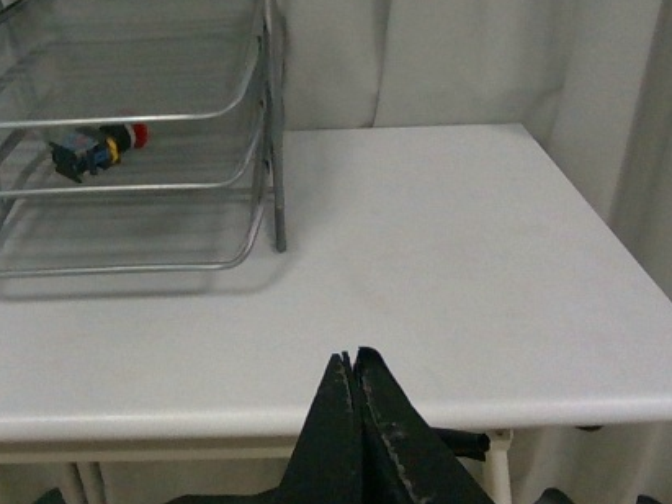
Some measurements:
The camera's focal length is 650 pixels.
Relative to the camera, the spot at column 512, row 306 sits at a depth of 21.1in.
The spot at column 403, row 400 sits 3.5in from the camera.
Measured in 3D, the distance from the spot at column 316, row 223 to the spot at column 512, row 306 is 7.7in.
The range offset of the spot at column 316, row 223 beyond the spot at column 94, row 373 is 6.6in.
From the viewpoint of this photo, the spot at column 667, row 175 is 32.2in away.
